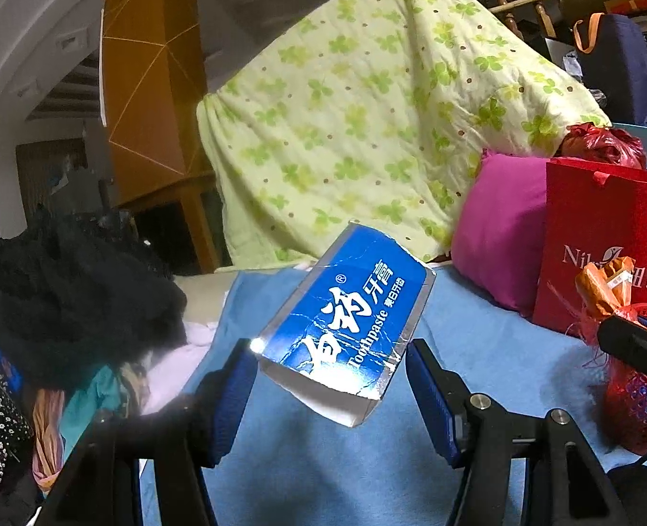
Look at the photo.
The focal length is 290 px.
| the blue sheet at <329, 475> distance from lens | 0.31 meters |
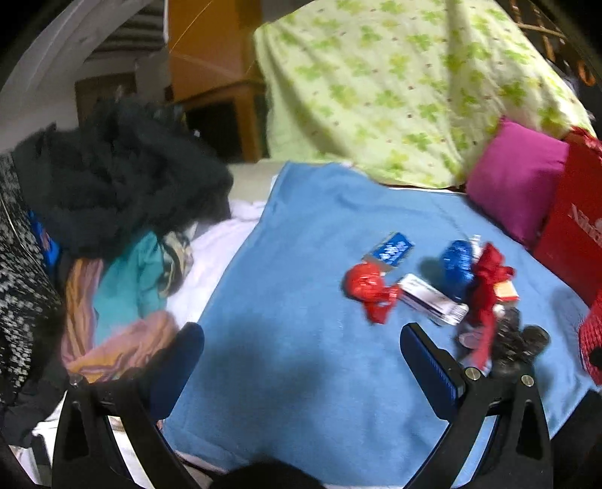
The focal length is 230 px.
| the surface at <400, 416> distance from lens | 0.19 meters |
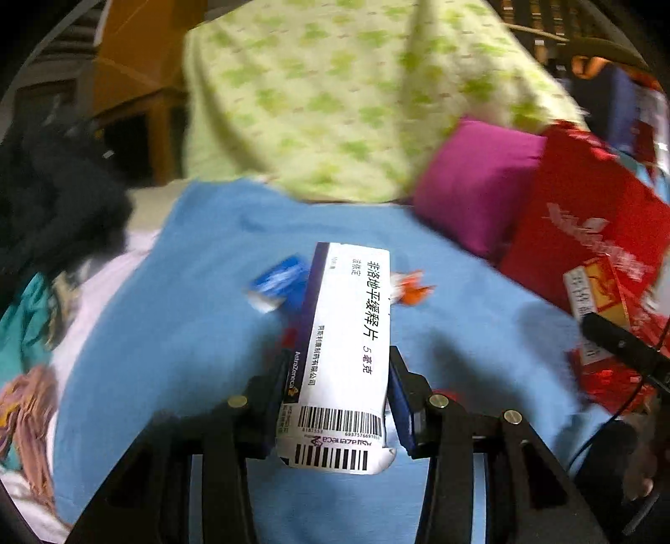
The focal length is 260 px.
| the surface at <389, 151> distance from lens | 0.86 meters |
